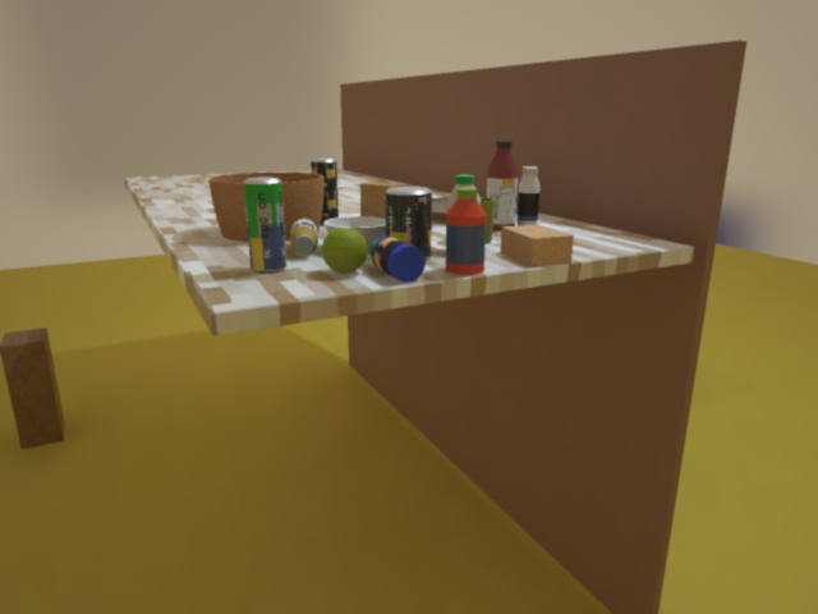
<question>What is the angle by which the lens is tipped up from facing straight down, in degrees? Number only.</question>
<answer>72</answer>
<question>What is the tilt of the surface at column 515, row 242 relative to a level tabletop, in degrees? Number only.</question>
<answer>90</answer>
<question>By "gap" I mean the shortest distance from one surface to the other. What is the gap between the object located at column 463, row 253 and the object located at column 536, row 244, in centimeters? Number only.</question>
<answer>8</answer>
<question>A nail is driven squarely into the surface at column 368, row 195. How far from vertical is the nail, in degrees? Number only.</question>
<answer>90</answer>
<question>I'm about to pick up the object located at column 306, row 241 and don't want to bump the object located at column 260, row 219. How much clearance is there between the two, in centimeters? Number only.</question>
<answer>4</answer>
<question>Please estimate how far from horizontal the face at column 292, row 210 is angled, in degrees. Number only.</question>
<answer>82</answer>
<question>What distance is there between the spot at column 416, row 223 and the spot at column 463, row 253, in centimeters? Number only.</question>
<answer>11</answer>
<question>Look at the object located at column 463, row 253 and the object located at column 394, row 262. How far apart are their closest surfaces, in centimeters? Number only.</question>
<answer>5</answer>
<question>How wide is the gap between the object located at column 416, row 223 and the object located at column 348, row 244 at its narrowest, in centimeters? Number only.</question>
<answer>7</answer>
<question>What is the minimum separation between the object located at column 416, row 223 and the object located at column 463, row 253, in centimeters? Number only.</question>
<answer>5</answer>
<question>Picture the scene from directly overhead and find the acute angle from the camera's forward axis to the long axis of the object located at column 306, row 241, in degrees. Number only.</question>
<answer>9</answer>
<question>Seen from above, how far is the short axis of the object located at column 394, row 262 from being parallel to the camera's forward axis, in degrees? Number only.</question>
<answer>64</answer>
